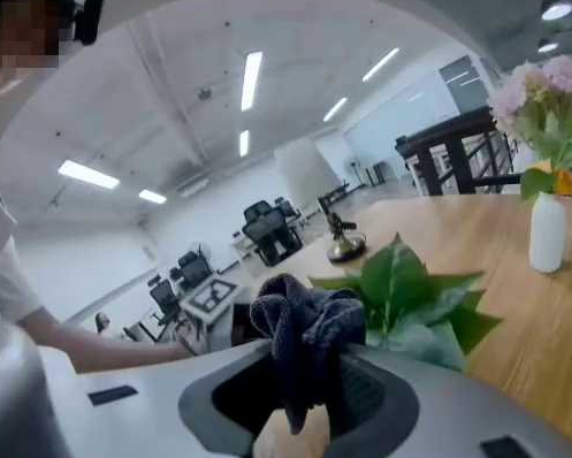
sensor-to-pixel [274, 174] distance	5.78 meters
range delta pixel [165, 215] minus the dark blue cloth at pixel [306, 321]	4.96 meters
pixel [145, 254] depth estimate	4.26 meters
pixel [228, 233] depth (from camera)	5.46 meters
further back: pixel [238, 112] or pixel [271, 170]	pixel [271, 170]
